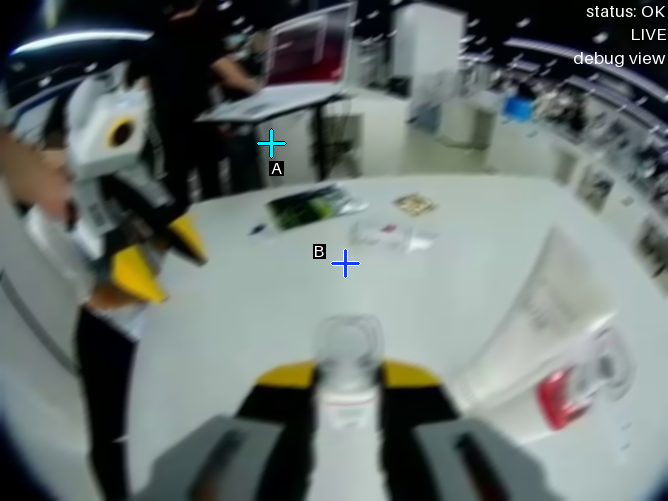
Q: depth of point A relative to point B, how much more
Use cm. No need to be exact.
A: 131
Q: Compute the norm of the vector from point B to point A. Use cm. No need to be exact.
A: 161
